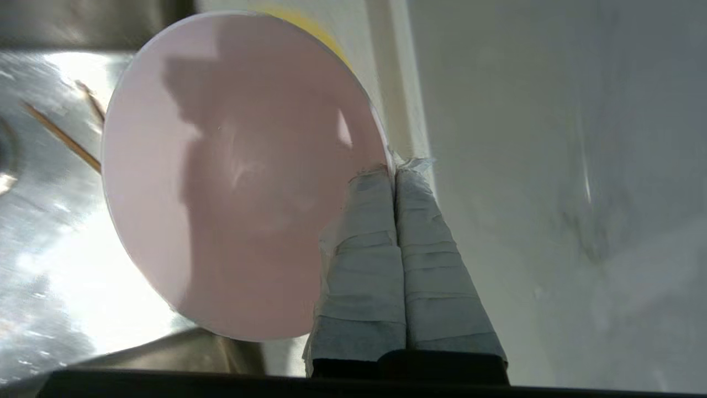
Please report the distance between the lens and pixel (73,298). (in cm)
about 41.4 cm
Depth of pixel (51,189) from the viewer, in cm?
about 39.5 cm
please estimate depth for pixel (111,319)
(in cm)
about 42.4 cm
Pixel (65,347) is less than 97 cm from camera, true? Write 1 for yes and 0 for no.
1
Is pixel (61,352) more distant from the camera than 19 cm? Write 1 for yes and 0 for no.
1
